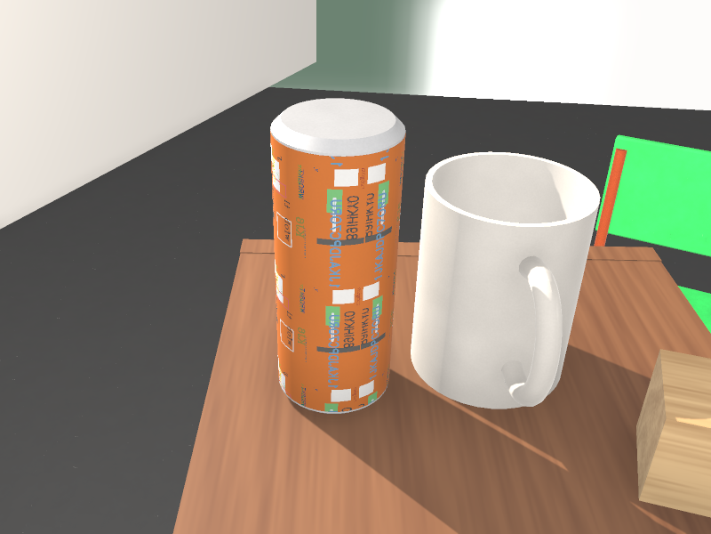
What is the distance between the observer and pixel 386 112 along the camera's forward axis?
295mm

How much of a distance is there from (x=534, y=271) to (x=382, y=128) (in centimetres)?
8.2

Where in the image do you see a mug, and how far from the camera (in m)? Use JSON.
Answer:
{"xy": [494, 273], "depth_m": 0.309}

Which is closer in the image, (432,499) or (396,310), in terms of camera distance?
(432,499)

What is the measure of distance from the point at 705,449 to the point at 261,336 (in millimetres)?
214

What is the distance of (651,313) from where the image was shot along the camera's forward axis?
16.40 inches

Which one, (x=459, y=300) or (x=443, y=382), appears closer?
(x=459, y=300)

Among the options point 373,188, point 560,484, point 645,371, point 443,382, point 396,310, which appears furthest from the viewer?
point 396,310

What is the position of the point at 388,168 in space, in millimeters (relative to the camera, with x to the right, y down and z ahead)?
(13, -37, 281)

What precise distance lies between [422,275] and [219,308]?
94.22 inches

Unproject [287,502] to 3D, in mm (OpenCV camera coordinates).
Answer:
(-27, 94, 296)

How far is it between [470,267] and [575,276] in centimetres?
4.8

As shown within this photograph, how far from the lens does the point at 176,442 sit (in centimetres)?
210.5

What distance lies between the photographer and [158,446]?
209.1cm

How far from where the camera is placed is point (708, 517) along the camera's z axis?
296 mm

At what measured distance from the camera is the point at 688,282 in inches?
114.67

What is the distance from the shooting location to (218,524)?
0.938 ft

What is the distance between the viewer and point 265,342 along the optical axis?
38.4 centimetres
